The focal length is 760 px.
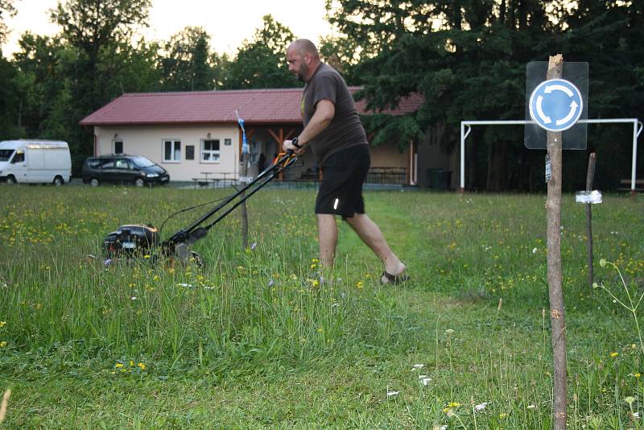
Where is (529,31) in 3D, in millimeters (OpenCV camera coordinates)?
(7990, -7059, 29156)

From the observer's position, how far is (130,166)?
1422 inches

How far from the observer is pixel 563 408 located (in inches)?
108

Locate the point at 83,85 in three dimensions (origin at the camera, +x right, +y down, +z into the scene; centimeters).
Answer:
(-1638, -887, 5191)

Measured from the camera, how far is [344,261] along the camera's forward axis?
768 cm

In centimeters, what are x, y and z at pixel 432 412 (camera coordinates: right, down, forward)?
(46, 82, 315)

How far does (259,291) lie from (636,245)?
595 centimetres

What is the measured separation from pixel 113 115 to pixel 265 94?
9.05m

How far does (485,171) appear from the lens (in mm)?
39375

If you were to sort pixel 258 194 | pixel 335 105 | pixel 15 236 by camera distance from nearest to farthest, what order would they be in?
1. pixel 335 105
2. pixel 15 236
3. pixel 258 194

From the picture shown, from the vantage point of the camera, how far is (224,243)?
7.50 m

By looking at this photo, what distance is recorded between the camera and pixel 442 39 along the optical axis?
28469mm

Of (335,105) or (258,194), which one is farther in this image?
(258,194)

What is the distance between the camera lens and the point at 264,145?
1718 inches

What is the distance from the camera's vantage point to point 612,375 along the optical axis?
353 cm

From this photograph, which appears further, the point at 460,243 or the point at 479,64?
the point at 479,64

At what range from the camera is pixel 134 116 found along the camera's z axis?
43.0 metres

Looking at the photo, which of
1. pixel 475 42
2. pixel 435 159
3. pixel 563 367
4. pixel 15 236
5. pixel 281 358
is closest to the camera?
pixel 563 367

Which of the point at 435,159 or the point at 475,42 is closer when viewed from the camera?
the point at 475,42

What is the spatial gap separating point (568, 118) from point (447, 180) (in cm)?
3290

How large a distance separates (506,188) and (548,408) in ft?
93.9

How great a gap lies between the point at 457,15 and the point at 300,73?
24954 mm

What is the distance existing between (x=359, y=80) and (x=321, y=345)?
28154mm
